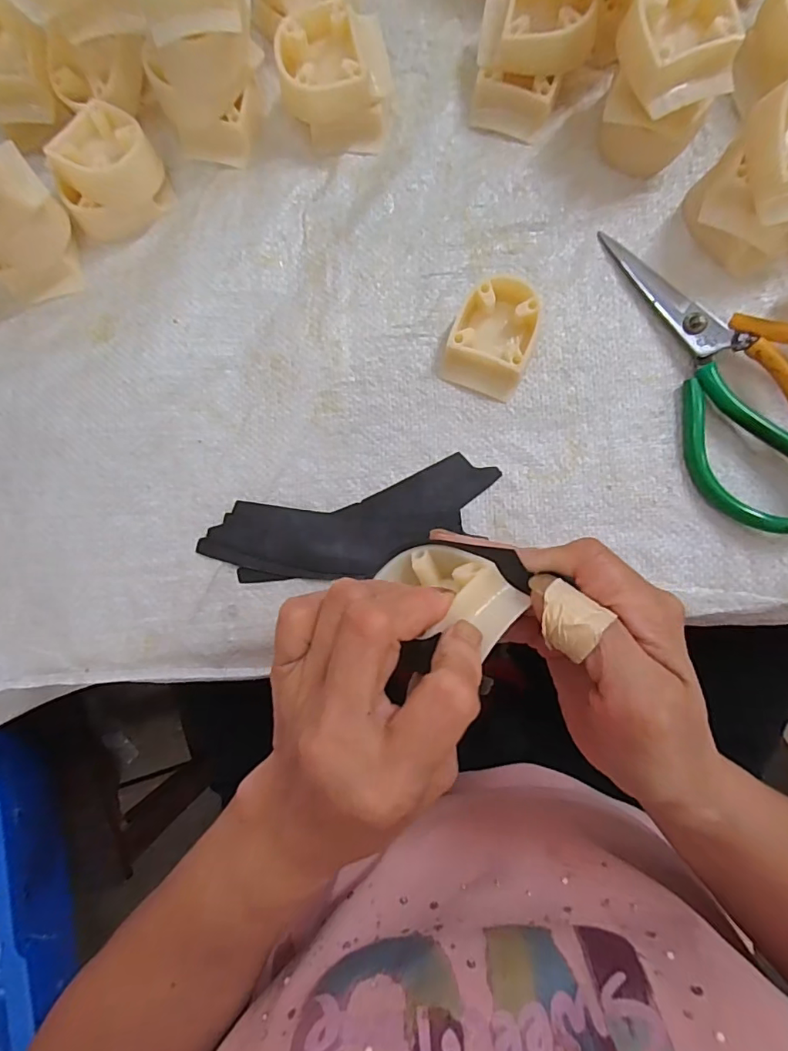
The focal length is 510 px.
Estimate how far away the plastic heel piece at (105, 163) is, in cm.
29.5
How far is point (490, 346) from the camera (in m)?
0.272
